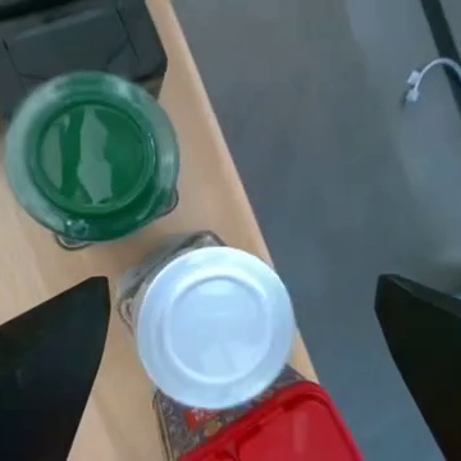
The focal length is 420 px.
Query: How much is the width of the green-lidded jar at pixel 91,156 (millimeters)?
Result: Roughly 44 mm.
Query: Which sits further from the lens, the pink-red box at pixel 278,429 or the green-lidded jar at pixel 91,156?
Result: The pink-red box.
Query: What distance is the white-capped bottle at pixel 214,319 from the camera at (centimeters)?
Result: Roughly 11.3 cm.
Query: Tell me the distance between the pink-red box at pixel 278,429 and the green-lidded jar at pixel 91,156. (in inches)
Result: Roughly 4.3 in.
